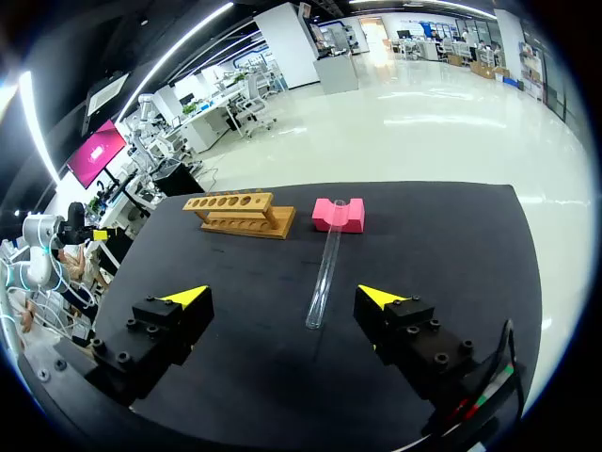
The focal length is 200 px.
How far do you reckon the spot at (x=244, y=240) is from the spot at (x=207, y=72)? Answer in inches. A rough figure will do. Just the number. 273
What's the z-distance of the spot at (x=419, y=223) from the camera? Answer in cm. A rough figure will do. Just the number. 27
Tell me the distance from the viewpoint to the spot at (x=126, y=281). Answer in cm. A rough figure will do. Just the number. 48
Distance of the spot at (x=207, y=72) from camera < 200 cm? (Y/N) N
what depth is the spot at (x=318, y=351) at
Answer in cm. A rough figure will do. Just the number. 21
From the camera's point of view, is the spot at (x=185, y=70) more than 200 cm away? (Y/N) Y
